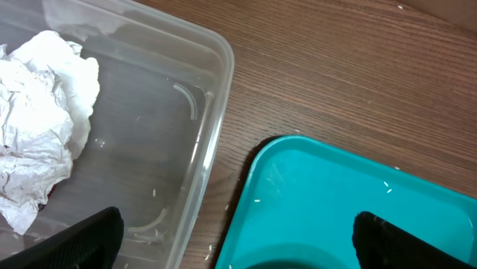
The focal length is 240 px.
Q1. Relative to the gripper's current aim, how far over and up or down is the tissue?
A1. left 5.6 in, then up 1.2 in

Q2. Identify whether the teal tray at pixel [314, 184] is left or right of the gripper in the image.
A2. right

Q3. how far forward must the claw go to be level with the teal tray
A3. 5.6 in

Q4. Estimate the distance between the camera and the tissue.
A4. 7.1 in

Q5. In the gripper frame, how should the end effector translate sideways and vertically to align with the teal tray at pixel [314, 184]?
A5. right 3.2 in, then down 3.6 in

